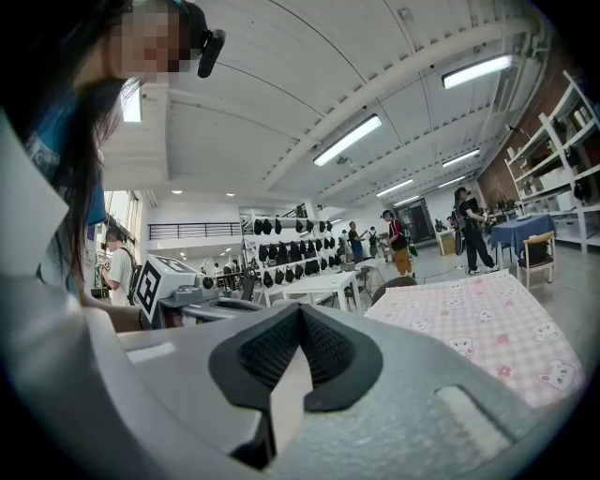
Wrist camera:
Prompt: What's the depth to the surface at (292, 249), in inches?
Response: It's roughly 99.1 inches from the lens.

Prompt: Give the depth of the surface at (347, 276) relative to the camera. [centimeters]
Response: 160.9 centimeters.

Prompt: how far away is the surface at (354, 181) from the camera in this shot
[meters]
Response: About 3.444 meters.

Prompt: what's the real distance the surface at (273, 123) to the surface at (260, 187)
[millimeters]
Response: About 1575 millimeters, straight-line.

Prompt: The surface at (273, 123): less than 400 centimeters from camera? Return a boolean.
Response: true

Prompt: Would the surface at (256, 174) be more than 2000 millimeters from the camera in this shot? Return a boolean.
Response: true

